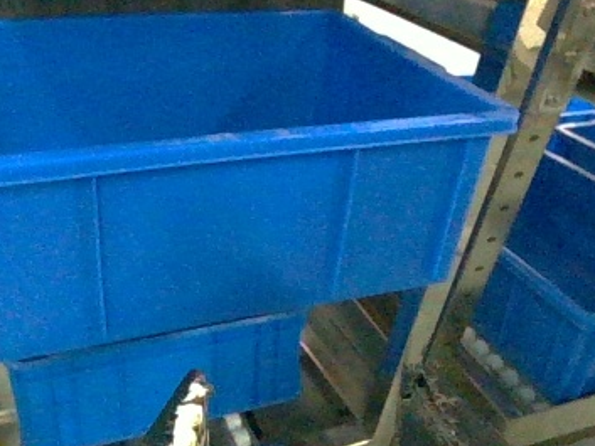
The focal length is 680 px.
Q: The surface at (558, 46) is how far from the surface at (371, 61)?
a. 7.3 inches b. 12.4 inches
A: a
Q: The surface at (219, 389) is how far from the surface at (321, 406)?
a. 27.0 inches b. 13.5 inches
A: b
Q: The surface at (294, 32) is how far from the surface at (348, 253)?
a. 6.7 inches b. 14.1 inches
A: b
Q: Answer this for the image: the surface at (272, 12) closer to the camera than the surface at (219, 389)?
a. No b. Yes
A: b
Q: does the surface at (348, 253) sit further than 11 inches away from the lens
a. Yes b. No
A: a
Q: What distance is the surface at (371, 61) from the camera at?
a. 28.2 inches b. 16.1 inches
A: a
Q: Please tell me the depth of the surface at (294, 32) as seen from the camera.
a. 31.8 inches b. 149.3 inches c. 68.9 inches
A: a
